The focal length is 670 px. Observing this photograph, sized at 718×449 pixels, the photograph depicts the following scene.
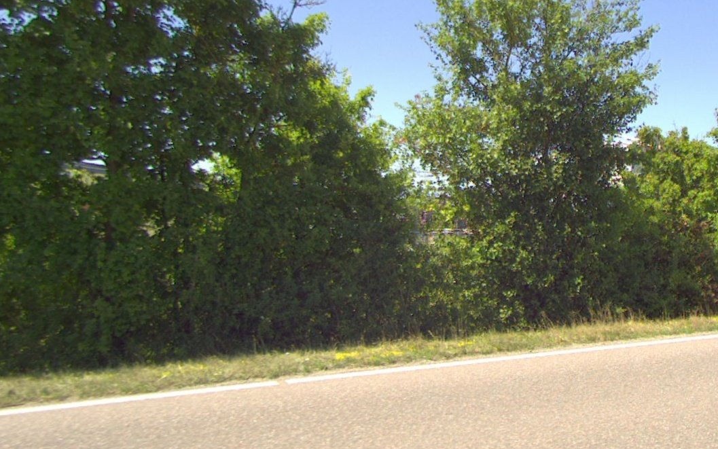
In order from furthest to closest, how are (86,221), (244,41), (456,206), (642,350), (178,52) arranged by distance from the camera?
(456,206)
(244,41)
(178,52)
(86,221)
(642,350)

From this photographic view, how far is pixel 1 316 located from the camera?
7.86m

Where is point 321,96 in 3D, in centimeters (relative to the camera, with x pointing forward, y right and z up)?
(965, -51, 175)

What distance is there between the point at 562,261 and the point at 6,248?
754cm

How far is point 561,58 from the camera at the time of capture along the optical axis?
35.9ft

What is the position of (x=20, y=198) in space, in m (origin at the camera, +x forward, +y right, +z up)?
(7.42, -3.48, 0.26)

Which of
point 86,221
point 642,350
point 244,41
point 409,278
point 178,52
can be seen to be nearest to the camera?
point 642,350

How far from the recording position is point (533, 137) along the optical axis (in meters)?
10.3

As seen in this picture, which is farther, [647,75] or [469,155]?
[647,75]

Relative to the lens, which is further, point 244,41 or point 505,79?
point 505,79

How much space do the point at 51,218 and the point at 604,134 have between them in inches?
308

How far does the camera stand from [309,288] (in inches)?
350

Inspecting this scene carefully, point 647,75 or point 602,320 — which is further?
point 647,75

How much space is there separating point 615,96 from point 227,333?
6.79 meters

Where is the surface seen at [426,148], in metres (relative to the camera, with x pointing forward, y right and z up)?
(10.46, 1.08, 1.15)

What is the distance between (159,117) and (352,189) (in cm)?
366

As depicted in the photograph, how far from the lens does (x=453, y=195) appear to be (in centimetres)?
1057

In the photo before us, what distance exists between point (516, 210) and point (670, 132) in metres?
15.2

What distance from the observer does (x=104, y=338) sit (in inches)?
315

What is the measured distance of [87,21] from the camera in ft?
24.3

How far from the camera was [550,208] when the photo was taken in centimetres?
1051

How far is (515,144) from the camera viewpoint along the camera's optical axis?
34.4ft

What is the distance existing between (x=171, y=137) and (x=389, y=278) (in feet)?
11.1
